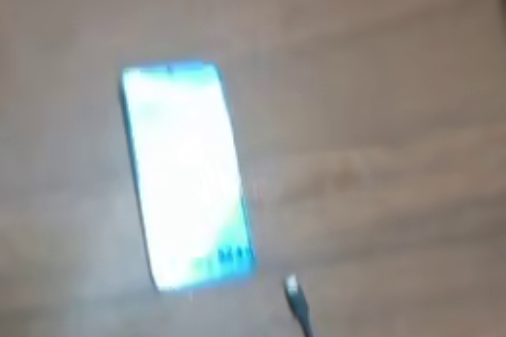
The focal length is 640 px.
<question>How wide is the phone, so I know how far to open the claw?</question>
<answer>The estimated width of the phone is 8 cm.</answer>
